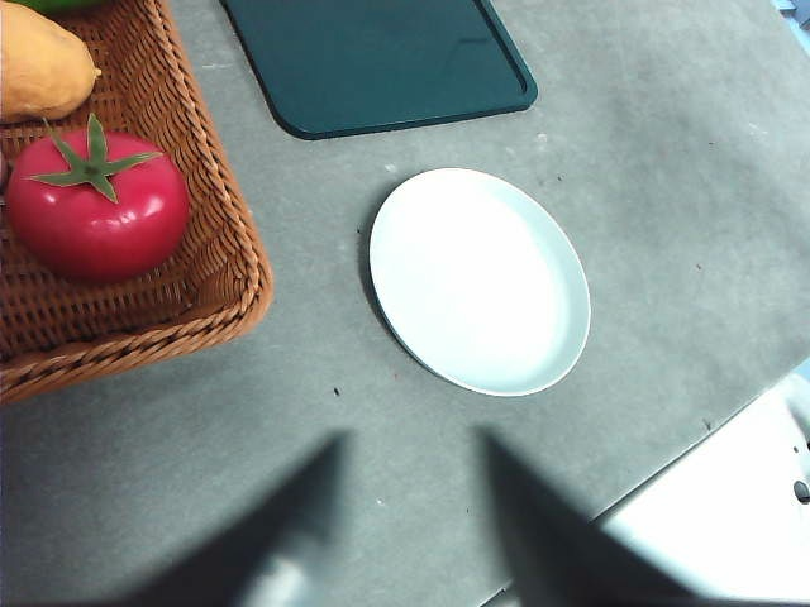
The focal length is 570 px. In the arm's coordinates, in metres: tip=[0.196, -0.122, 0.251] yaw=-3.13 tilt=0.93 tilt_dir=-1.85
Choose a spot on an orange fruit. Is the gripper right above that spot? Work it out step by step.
Orange fruit: at (38, 66)
Where the gripper would land: (265, 561)
Offset right in the image ≈ -0.158 m
Offset up in the image ≈ 0.228 m
Image right, in the arm's axes = (cos(yaw), sin(yaw)) = (cos(-3.13), sin(-3.13)) = (-1.000, -0.012)
Image up, in the arm's axes = (-sin(yaw), cos(yaw)) = (0.012, -1.000)
Move = offset right × image right + offset up × image up = -0.158 × (-1.000, -0.012) + 0.228 × (0.012, -1.000) = (0.161, -0.226) m
New position = tip + move = (0.196, -0.122) + (0.161, -0.226) = (0.357, -0.348) m
Length of the move = √(0.161² + (-0.226)²) = 0.277 m
Lined up (within 0.02 m)? 0.277 ≥ 0.02, so no
